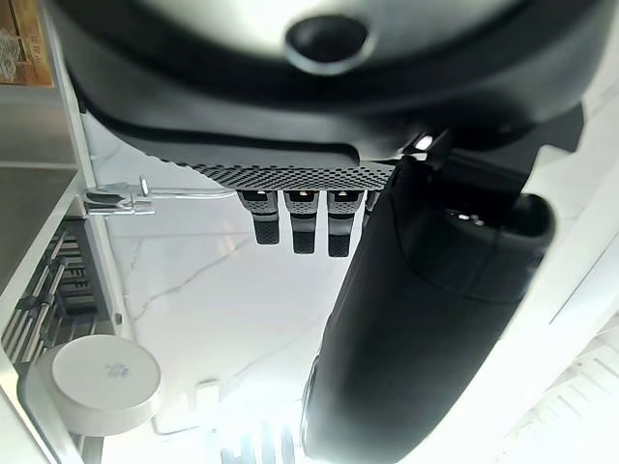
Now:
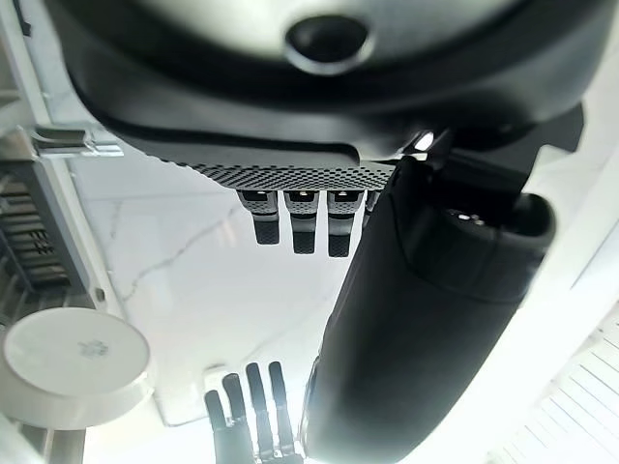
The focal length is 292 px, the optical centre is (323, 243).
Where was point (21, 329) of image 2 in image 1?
[64, 354]
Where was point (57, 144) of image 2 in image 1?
[100, 205]
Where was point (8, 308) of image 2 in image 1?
[49, 333]
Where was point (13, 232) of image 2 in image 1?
[58, 270]
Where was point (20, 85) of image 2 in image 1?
[75, 158]
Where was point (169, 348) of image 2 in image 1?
[169, 362]
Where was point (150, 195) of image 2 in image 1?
[166, 233]
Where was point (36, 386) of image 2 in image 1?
[76, 401]
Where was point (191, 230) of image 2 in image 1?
[199, 262]
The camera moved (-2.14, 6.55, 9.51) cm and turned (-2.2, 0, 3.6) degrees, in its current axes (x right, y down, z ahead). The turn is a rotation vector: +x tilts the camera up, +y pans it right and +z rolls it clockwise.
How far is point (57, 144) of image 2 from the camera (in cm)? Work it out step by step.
Same point in image 1: (100, 205)
Lens distortion: small
Without the rotation = (100, 205) rotated by (2.2, 0, -3.6) degrees = (97, 208)
Parallax in y = 208 − 144 = 64 px
Pixels from centre = 208 − 243 = -35 px
Depth = (focal length × move down − pixels from centre × move ahead) ÷ parallax = (292 × 6.55 − (-35) × 9.51) ÷ 64 = (1912.6 − (-332.85)) ÷ 64 = 2245.45 ÷ 64 = 35.1 cm
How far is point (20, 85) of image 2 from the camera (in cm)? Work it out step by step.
Same point in image 1: (75, 158)
Lens distortion: too large to triangulate
Depth by eye ≈ 33.1 cm
